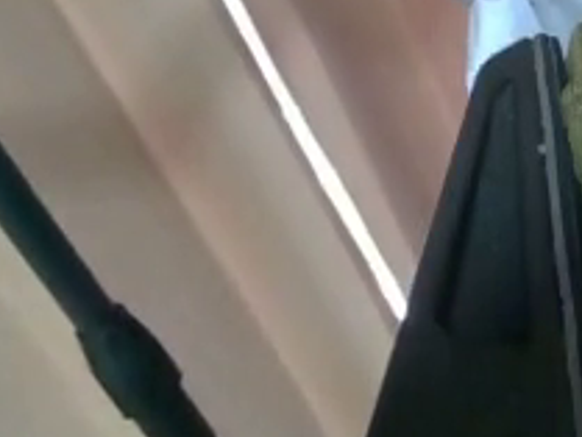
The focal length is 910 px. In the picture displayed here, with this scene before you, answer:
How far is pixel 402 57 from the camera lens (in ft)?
2.24

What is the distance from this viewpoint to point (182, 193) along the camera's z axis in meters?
0.73

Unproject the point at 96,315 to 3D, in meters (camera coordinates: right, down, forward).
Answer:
(-0.085, 0.043, 0.452)

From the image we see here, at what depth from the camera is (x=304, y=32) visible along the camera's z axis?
666 mm

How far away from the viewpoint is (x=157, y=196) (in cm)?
73.0

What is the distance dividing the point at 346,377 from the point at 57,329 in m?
0.24

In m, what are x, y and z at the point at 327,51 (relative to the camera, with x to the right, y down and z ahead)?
(0.027, -0.124, 0.674)

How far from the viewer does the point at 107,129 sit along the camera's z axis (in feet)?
2.29

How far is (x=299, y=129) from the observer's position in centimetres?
70.6

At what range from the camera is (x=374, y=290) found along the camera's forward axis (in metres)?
0.79

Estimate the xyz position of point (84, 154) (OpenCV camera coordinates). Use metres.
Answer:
(-0.144, -0.049, 0.703)

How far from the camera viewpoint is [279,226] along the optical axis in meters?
0.75

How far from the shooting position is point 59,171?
70.4 centimetres

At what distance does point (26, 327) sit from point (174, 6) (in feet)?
0.93
